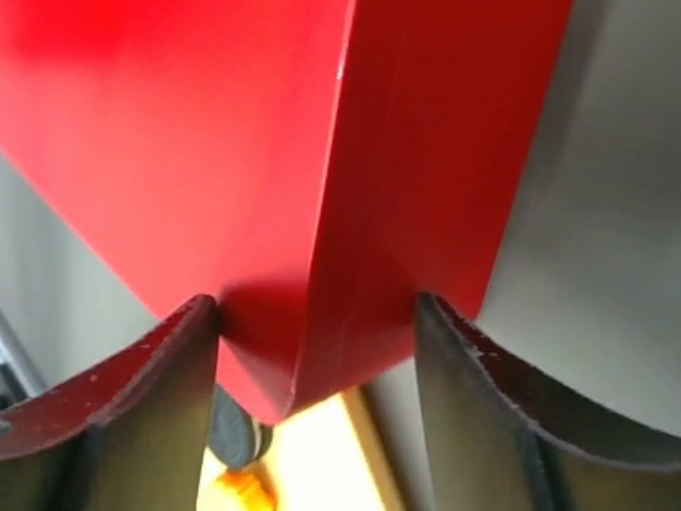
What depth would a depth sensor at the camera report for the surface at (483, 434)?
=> around 3.5in
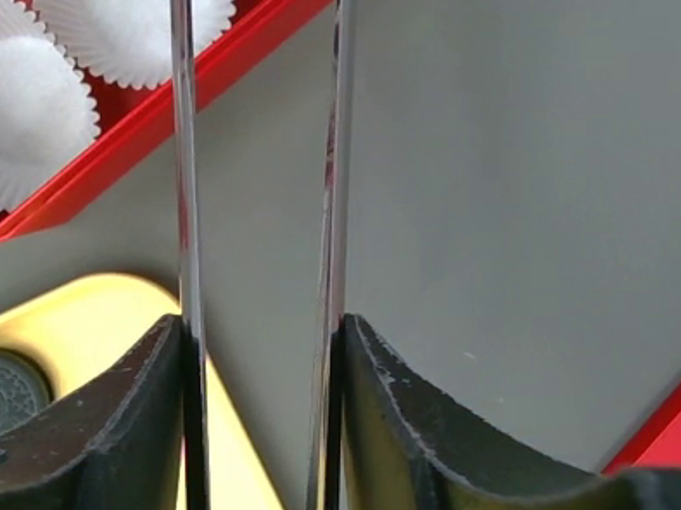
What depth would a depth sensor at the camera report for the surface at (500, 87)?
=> around 10.5in
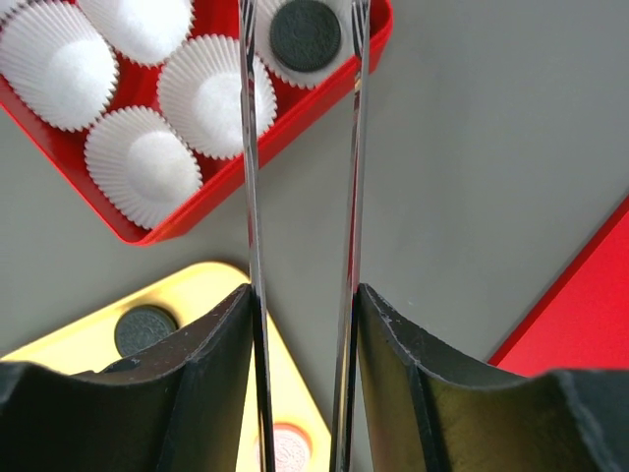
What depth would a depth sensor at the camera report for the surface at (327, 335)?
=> around 11.2in
